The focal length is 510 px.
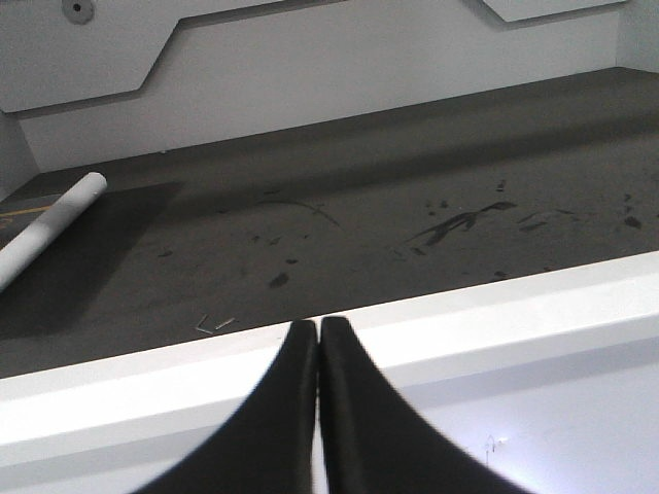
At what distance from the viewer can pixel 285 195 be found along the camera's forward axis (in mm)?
692

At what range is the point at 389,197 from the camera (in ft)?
2.040

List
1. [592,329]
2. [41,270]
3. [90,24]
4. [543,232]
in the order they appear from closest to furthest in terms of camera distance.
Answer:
1. [592,329]
2. [543,232]
3. [41,270]
4. [90,24]

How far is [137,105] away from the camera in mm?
1021

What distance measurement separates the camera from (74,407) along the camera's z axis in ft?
1.118

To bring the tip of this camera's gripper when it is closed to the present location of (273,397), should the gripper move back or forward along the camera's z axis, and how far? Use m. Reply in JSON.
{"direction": "back", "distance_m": 0.039}

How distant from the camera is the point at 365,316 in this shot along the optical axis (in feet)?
1.207

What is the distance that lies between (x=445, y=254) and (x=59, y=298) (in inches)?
15.32

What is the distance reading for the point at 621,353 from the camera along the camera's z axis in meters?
0.356

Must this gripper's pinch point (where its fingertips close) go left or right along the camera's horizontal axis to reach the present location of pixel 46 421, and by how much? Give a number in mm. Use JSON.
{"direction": "left", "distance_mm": 178}

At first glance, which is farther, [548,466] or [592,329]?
[548,466]

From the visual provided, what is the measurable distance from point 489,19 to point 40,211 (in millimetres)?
893

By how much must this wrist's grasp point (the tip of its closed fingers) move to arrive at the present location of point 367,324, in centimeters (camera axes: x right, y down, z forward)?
(3.5, 4.0, 23.8)

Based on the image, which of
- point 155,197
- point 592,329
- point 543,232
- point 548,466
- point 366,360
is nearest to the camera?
point 366,360

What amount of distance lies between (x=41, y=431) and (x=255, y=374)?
142 millimetres

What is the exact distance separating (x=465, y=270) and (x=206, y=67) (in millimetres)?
746

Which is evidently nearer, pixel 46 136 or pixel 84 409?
pixel 84 409

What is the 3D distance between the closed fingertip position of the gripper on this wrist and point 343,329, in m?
0.016

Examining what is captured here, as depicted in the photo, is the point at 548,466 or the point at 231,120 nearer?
the point at 548,466

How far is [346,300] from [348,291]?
12 millimetres

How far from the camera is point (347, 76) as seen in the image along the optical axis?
1.034 metres

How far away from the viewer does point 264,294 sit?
1.507ft

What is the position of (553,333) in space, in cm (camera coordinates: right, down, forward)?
(15.5, 7.1, 33.4)

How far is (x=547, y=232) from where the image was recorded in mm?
478

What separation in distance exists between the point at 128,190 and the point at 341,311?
553 millimetres

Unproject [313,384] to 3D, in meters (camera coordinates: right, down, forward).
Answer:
(-0.001, 0.028, 0.088)

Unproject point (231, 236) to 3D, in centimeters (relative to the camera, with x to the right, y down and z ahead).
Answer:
(-10.1, 1.2, 59.4)
